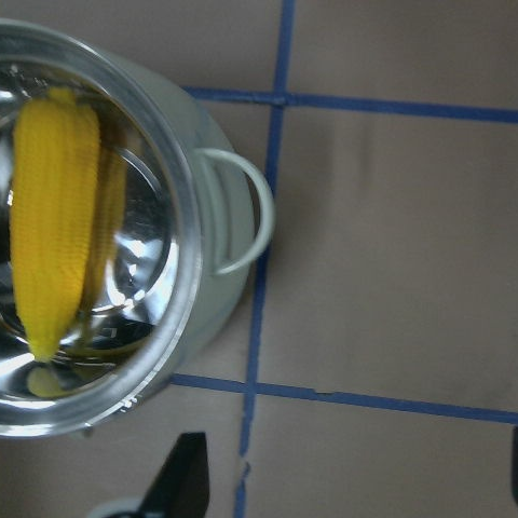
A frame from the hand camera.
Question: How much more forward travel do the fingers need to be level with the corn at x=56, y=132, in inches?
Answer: about 6.3 in

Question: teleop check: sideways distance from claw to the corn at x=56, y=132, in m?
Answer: left by 0.176 m

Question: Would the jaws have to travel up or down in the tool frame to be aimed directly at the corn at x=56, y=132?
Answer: up

